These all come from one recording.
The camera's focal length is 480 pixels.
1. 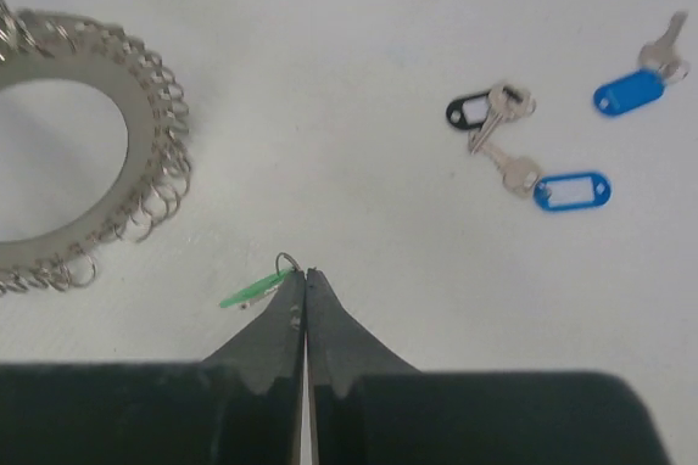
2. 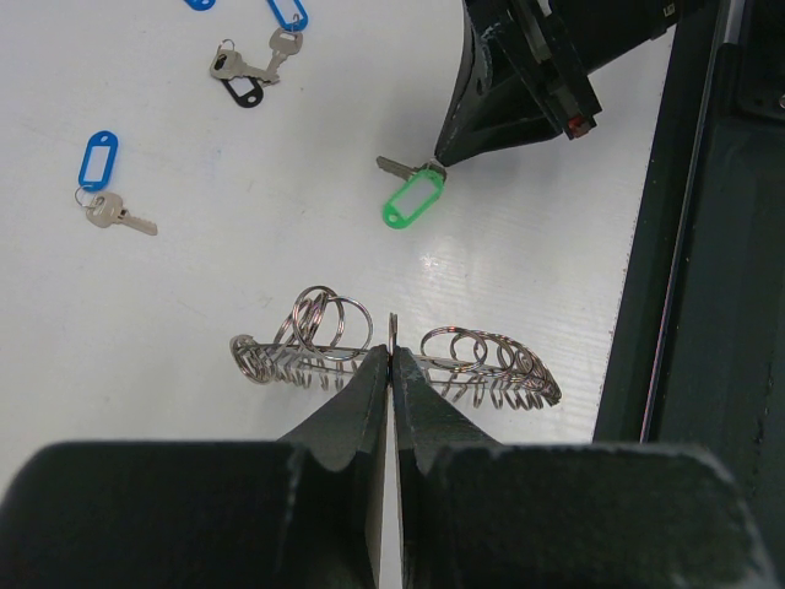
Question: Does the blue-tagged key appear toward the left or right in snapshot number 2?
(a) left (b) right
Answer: (a)

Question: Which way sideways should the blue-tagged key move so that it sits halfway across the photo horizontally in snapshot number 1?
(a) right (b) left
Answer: (b)

